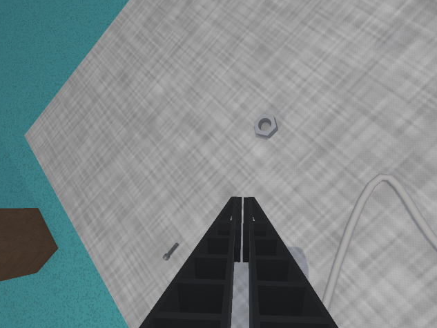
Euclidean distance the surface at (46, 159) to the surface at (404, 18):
44 cm
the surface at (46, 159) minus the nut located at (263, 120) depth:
13 cm
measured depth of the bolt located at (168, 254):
25 cm
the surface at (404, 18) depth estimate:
20 cm
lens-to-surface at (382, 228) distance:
18 cm
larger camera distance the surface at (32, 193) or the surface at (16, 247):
the surface at (32, 193)
